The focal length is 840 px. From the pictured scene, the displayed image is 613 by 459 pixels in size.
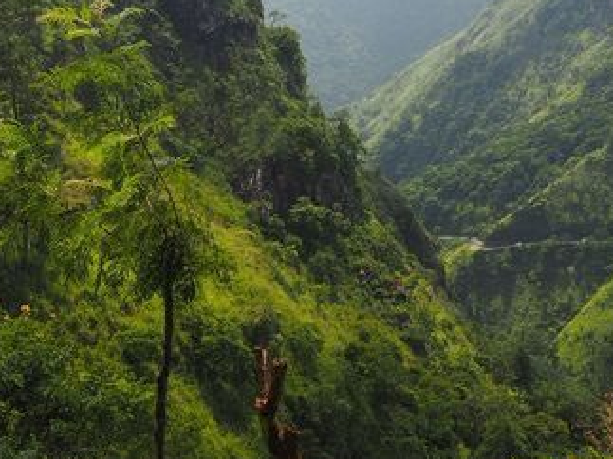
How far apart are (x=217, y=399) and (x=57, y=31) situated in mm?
31415

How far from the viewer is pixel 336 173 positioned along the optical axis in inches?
2933

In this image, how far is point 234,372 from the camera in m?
39.9

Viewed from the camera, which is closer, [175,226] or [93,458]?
[175,226]

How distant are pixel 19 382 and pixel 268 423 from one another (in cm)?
1056

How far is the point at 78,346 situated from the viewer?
32.1m

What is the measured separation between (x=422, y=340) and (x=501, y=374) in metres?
12.7

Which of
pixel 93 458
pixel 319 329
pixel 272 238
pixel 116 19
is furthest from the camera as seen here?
pixel 272 238

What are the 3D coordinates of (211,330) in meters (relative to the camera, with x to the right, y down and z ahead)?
(-4.46, 4.79, 40.93)

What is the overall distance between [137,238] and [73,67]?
171 centimetres

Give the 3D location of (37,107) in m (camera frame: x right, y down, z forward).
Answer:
(-13.57, -6.27, 43.06)

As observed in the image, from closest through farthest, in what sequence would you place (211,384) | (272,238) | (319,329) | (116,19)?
(116,19) < (211,384) < (319,329) < (272,238)

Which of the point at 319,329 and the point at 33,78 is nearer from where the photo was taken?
the point at 33,78

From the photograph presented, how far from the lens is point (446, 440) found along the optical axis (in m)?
49.8

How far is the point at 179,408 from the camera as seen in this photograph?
35.1m

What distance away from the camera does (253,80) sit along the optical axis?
253 feet

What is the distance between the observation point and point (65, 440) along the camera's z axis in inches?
683

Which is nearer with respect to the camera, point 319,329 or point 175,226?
point 175,226

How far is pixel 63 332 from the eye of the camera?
106ft

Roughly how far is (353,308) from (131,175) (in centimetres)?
5273

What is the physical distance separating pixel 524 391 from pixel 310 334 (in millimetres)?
30365

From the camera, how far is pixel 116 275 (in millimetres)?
8280

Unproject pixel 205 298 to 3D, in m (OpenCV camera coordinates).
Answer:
(-5.03, 3.45, 43.36)
